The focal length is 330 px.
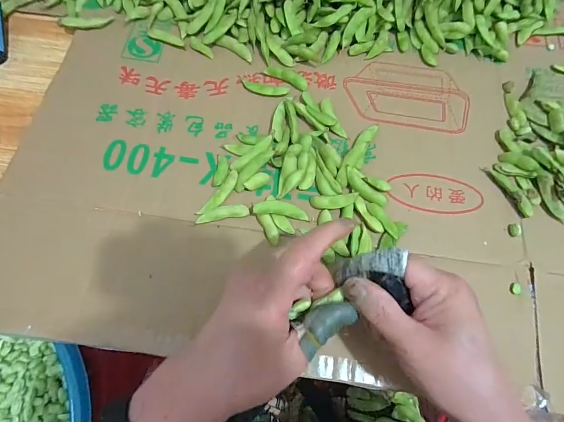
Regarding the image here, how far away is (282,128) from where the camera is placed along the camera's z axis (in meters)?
0.345

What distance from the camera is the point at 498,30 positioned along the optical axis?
15.34 inches

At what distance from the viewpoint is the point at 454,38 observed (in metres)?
0.395

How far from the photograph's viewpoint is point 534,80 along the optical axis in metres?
0.377

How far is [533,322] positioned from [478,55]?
297 mm

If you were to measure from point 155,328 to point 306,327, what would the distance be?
5.30 inches

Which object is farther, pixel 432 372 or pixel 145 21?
pixel 145 21

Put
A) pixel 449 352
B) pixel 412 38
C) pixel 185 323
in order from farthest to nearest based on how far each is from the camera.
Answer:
1. pixel 412 38
2. pixel 185 323
3. pixel 449 352

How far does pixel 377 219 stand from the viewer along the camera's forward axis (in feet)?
1.023

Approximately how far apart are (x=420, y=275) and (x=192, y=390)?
0.161 meters

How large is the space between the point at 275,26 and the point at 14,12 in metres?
0.310

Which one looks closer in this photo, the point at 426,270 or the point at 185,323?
the point at 426,270

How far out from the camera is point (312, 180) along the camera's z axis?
327mm

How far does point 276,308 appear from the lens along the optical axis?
0.196 metres

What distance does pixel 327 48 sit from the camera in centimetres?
38.4

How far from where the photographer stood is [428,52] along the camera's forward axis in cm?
39.0

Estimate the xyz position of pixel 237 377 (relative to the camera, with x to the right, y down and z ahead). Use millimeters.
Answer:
(-27, 100, 199)

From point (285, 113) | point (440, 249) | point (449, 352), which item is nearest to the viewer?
point (449, 352)

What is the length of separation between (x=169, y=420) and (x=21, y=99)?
358mm

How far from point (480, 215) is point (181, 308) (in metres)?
0.293

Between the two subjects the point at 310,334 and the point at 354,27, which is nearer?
the point at 310,334

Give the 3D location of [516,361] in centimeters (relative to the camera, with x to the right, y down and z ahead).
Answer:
(20.0, 12.8, 28.3)

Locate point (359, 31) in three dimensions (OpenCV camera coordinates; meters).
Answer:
(0.089, -0.207, 0.382)
